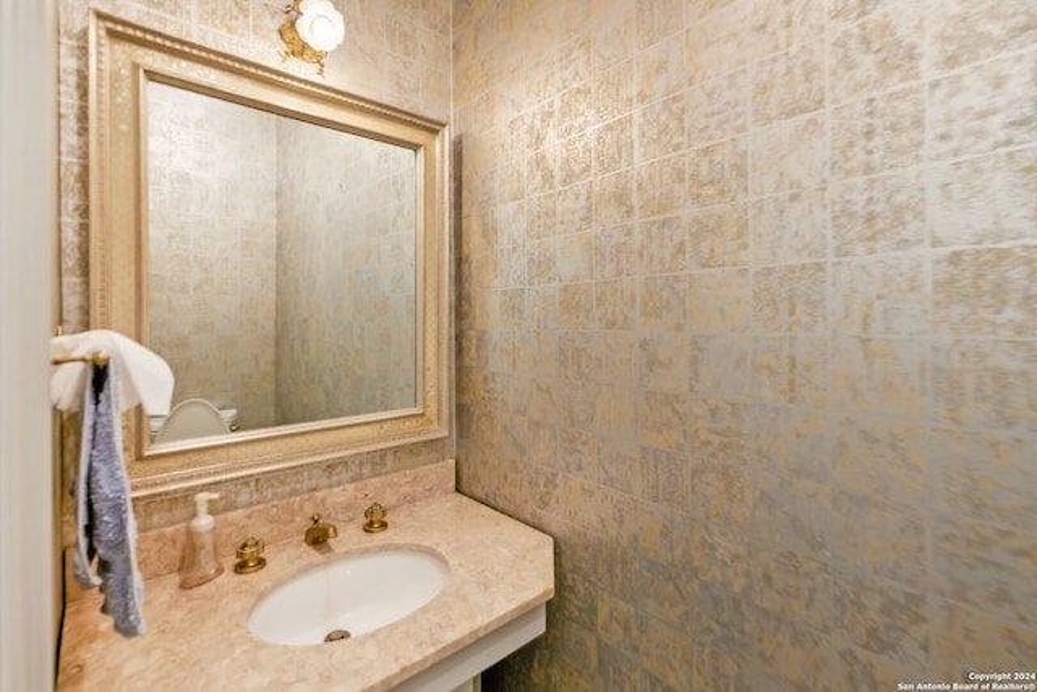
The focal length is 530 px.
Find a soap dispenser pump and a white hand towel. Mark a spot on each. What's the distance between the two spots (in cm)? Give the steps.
Soap dispenser pump: pixel (200, 546), depth ≈ 105.7 cm
White hand towel: pixel (133, 371), depth ≈ 65.8 cm
Difference in the image plane ≈ 40.0 cm
Depth difference = 105.7 − 65.8 = 39.9 cm
Total distance = √(difference in the image plane² + depth difference²) = √(40.0² + 39.9²) = 56.5 cm
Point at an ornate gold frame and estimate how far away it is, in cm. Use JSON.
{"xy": [128, 250], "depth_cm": 101.7}
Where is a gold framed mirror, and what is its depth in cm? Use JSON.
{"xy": [264, 260], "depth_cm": 119.6}
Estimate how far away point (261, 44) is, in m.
1.167
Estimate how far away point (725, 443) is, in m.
0.932
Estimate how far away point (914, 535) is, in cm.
75.9
